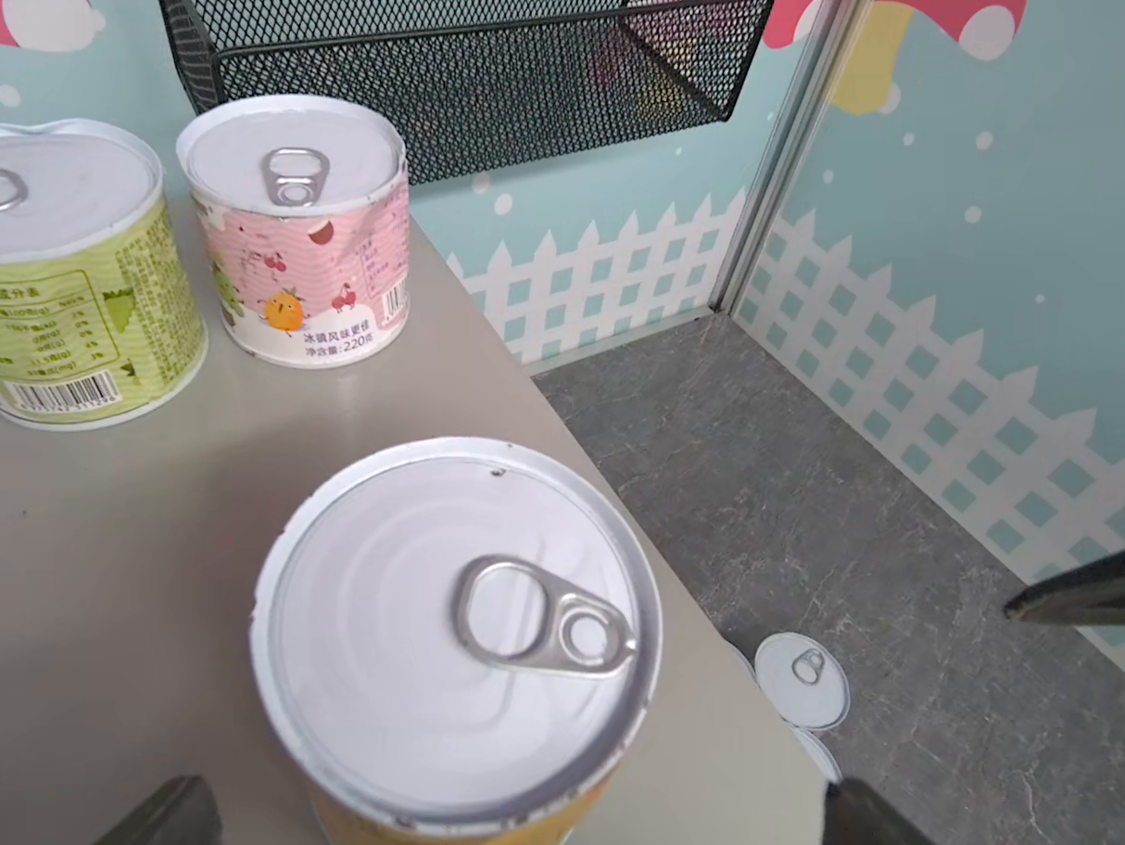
The pink-and-white labelled round can at (293, 166) — how wide is it in reality? Give it in centimeters.
6.7 centimetres.
What's the camera depth reading for the pink-and-white labelled round can at (293, 166)? Give it in centimeters.
20.8 centimetres.
Tell me the distance between the green-label can at (21, 224) and the yellow can at (454, 599). Give it in centimeters.
16.2 centimetres.
the depth at the green-label can at (21, 224)? Give it in centimeters.
17.3 centimetres.
